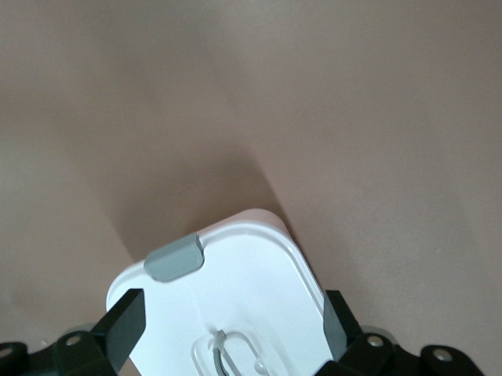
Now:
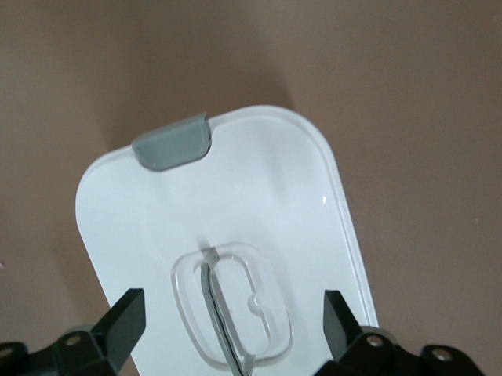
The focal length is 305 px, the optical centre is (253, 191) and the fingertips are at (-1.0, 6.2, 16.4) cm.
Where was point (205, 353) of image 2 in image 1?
out of view
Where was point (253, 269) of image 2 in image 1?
[254, 341]
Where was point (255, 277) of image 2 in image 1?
[256, 346]
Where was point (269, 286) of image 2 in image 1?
[269, 350]
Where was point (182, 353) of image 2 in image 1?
out of view
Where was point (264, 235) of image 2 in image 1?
[258, 316]
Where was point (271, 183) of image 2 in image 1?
[256, 280]
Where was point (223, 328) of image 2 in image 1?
out of view
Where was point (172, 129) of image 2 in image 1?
[173, 252]
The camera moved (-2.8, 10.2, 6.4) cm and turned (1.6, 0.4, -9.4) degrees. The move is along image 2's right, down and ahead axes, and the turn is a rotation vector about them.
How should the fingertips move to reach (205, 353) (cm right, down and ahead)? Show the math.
Match in image 1: out of view, so can't triangulate
Depth ≈ 28.1 cm
Right of the camera ≈ -4.4 cm
Down from the camera ≈ 15.1 cm
Offset = (right, down, depth) - fingertips = (-4.4, 15.1, 28.1) - (-1.0, 6.2, 16.4) = (-3.4, 8.9, 11.7) cm
If I closed now, would that point be between the fingertips? no
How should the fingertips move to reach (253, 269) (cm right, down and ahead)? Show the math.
Match in image 1: (254, 341)
Lens distortion: small
With the camera's turn undone = (254, 341) rotated by (-1.6, -0.4, 9.4) degrees = (226, 350)
Disparity in y = 350 - 269 = 81 px
Pixels from centre = 350 - 191 = 159 px
Depth = (focal length × move down - pixels from centre × move ahead) / disparity = (305 × 10.2 - 159 × 6.4) / 81 = (3111 - 1017.6) / 81 = 2093.4 / 81 = 25.8 cm
Right of the camera = (x - centre x) × depth / focal length = (253 - 253) × 25.8 / 305 = 0.0 cm
Down from the camera = (y - centre y) × depth / focal length = (269 - 191) × 25.8 / 305 = 6.6 cm
Offset = (right, down, depth) - fingertips = (0.0, 6.6, 25.8) - (-1.0, 6.2, 16.4) = (1.0, 0.4, 9.4) cm
If I closed now, would that point be between the fingertips? no
